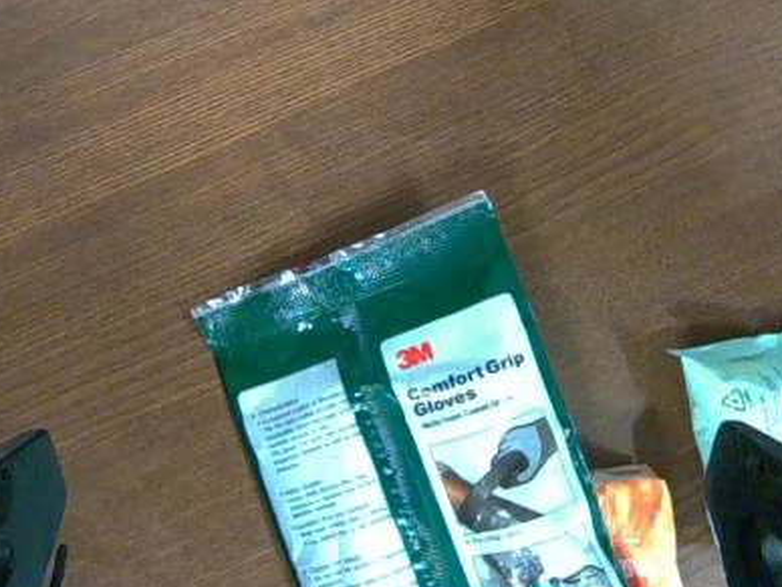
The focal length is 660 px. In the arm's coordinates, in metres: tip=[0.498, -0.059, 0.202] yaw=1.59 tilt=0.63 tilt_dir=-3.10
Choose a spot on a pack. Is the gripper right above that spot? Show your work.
Pack: at (408, 428)
Going straight down, the gripper lands at: (393, 385)
Offset right in the picture ~ 0.007 m
Offset up in the picture ~ -0.018 m
Picture right, in the arm's axes = (cos(yaw), sin(yaw)) = (cos(1.59), sin(1.59)) = (-0.019, 1.000)
Picture up, in the arm's axes = (-sin(yaw), cos(yaw)) = (-1.000, -0.019)
Move = offset right * picture right + offset up * picture up = 0.007 * (-0.019, 1.000) + (-0.018) * (-1.000, -0.019) = (0.018, 0.007) m
New position = tip + move = (0.498, -0.059) + (0.018, 0.007) = (0.516, -0.052) m
Length of the move = sqrt(0.018**2 + 0.007**2) = 0.019 m
Lined up (within 0.02 m)? 0.019 < 0.02, so yes
